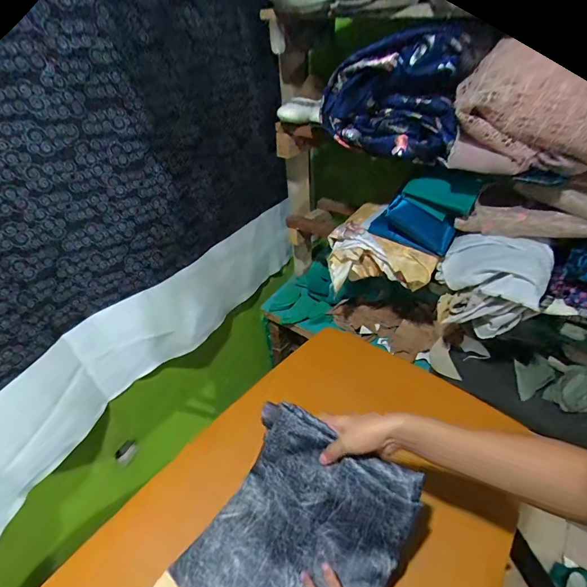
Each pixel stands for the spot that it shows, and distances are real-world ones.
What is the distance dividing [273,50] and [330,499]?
2.827 ft

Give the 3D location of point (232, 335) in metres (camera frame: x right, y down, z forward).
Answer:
(-0.199, 0.138, 1.140)

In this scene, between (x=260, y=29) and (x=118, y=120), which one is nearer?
(x=118, y=120)

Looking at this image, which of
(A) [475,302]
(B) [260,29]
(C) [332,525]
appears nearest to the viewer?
(C) [332,525]

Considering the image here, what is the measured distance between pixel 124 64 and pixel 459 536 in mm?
1005

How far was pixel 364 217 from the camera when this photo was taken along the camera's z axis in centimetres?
79.4

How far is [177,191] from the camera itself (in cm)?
74.4

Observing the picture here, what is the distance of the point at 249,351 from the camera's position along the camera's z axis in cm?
119.7

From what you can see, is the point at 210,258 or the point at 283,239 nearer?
the point at 210,258

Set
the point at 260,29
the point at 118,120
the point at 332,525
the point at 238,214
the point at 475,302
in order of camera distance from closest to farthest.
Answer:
the point at 332,525 < the point at 118,120 < the point at 475,302 < the point at 260,29 < the point at 238,214

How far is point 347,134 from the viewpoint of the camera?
2.216 feet

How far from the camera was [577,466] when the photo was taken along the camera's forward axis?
346 mm

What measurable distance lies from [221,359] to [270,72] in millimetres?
825

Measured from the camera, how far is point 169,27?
0.63 metres

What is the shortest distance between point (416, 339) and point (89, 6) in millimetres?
931

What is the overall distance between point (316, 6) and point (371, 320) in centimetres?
72.0

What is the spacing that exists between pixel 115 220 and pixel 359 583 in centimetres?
68.4

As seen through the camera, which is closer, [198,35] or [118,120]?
[118,120]

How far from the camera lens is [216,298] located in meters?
1.01

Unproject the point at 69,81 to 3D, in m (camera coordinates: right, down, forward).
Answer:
(-0.339, -0.320, 0.525)

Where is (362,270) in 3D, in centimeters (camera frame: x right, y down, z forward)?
(16.0, -5.3, 80.5)

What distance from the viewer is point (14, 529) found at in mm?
772

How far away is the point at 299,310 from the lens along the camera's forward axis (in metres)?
1.05
